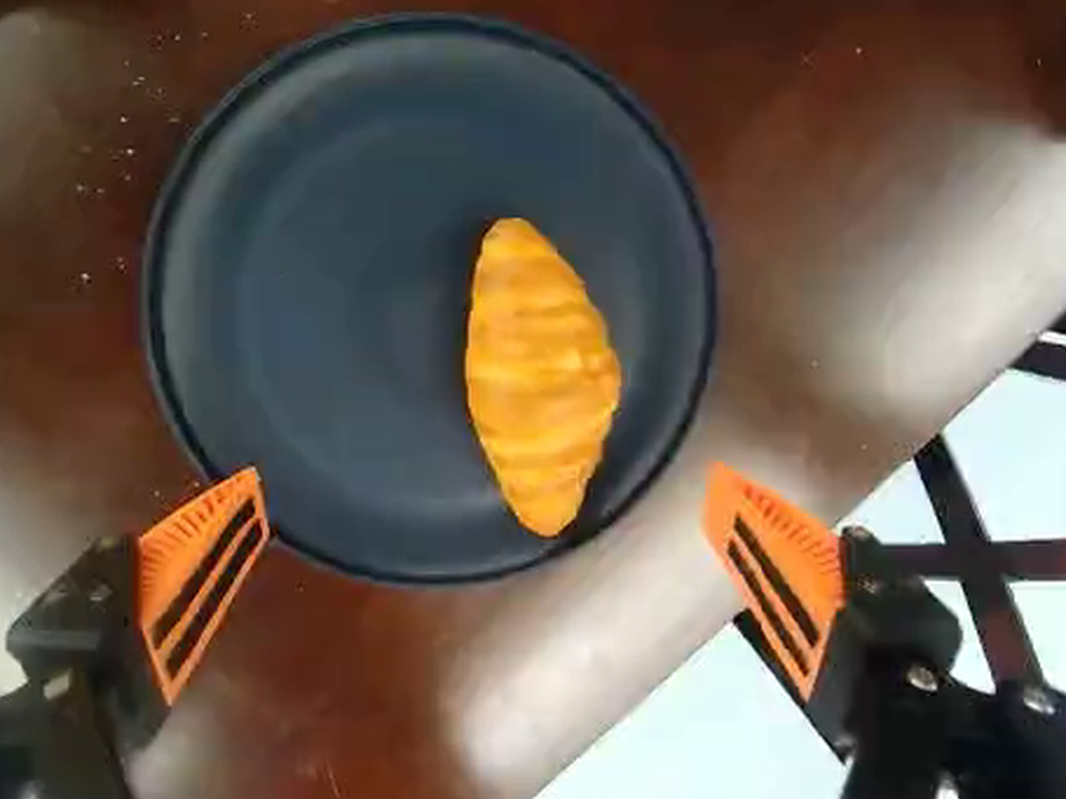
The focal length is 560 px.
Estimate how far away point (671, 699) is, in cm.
119.4
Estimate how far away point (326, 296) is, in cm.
25.8
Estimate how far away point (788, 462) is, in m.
0.29
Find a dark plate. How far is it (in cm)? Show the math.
Pixel: (301, 256)
Edges: (141, 299), (713, 299)
Span in pixels = 713 − 141 = 572 px
True span ≈ 25.6 cm
Depth = focal length × true span ÷ span in pixels = 560 × 25.6 ÷ 572 = 25.1 cm
